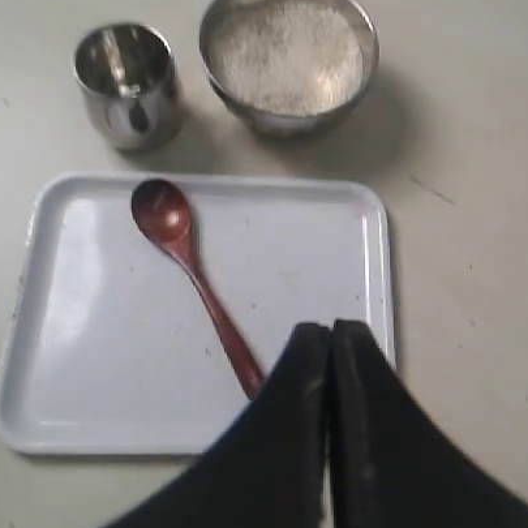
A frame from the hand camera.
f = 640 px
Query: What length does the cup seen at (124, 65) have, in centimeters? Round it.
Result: Approx. 9 centimeters
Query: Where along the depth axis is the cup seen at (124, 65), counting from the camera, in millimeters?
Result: Approx. 491 millimeters
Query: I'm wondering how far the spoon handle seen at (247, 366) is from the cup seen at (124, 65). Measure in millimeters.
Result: Approx. 244 millimeters
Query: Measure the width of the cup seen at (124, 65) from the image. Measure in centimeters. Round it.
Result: Approx. 7 centimeters
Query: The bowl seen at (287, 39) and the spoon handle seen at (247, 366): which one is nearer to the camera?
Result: The spoon handle
